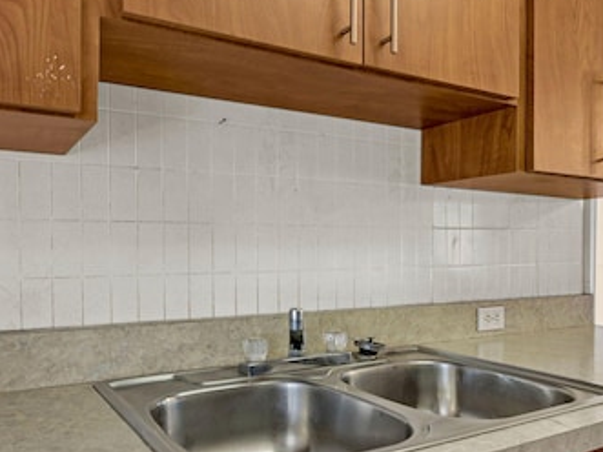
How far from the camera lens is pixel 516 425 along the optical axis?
959 millimetres

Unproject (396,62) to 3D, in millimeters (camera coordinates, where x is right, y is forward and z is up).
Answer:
(187, 1207, 323)

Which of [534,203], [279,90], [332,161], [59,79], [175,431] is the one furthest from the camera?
[534,203]

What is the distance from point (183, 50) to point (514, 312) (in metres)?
1.34

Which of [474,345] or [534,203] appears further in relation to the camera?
[534,203]

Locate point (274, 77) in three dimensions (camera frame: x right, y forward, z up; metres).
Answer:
(-0.06, 1.23, 0.30)

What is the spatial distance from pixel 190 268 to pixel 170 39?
1.73 feet

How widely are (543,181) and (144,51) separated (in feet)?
3.69

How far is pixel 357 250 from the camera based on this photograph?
161 cm

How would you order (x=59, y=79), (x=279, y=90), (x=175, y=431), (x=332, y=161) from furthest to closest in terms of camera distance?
(x=332, y=161) > (x=279, y=90) > (x=175, y=431) > (x=59, y=79)

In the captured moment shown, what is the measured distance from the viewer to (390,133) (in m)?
1.68

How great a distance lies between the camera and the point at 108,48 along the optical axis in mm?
1058

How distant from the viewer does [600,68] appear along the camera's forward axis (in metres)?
1.61

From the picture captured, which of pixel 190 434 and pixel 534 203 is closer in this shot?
pixel 190 434

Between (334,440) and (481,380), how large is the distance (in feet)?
1.47

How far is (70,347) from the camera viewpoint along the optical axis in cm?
115

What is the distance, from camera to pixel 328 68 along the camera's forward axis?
116cm

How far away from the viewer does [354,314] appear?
155cm

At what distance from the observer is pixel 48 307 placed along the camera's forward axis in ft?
3.84

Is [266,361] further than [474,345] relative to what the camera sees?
No

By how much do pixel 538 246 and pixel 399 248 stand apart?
23.9 inches

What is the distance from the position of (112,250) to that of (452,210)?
1.03 metres

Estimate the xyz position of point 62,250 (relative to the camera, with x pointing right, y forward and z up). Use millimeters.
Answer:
(-487, 1193, -51)
